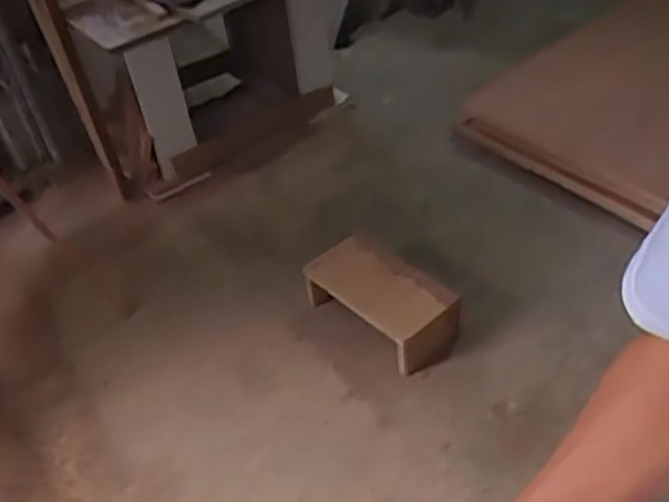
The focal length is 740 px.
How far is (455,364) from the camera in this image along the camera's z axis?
1.745 m

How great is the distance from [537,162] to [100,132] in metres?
1.410

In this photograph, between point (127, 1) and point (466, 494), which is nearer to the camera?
point (466, 494)

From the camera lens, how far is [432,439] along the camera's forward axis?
1599 mm

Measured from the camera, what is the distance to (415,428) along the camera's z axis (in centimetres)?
163.3

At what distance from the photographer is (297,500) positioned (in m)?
1.589

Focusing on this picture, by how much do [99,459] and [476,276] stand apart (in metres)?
1.014

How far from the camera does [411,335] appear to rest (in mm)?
1654

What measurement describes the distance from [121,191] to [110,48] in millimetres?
461

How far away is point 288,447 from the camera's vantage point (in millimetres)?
1673

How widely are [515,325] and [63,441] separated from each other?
1.154m

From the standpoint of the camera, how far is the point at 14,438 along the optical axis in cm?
194.7

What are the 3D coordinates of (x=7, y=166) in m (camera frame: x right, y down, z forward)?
(-1.013, -0.259, 2.455)

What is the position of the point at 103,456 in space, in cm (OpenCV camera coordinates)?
(-54.5, 48.9, 181.2)

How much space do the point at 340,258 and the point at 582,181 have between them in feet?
2.670

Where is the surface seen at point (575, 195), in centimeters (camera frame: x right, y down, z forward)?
(70.3, -16.2, 212.2)

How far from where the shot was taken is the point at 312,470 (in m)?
1.616

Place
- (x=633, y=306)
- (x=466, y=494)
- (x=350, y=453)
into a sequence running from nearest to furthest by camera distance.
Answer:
(x=633, y=306) < (x=466, y=494) < (x=350, y=453)

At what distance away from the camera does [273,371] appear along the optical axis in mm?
1815

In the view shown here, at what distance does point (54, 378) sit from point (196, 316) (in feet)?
1.286

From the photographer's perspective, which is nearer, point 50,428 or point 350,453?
point 350,453

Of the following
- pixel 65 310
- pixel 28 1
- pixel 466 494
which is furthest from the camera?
pixel 28 1

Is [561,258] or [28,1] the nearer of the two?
[561,258]
